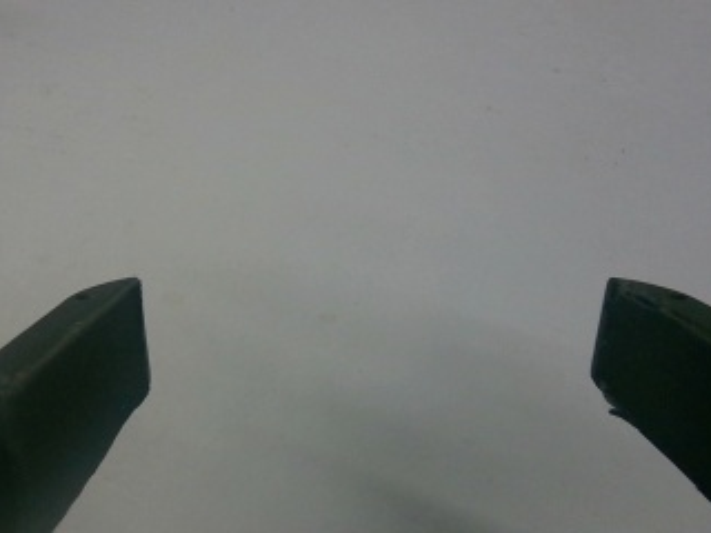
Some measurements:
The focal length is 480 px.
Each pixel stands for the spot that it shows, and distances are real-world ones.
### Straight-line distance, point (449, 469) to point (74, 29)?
33.2 cm

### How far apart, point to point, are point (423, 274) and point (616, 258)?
7.4 cm

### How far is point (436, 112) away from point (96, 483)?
21.2 cm

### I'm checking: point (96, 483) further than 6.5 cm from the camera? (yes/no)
Yes

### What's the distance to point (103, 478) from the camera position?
14.0 cm

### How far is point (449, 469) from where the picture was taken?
14.4 cm

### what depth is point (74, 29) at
29.5 cm

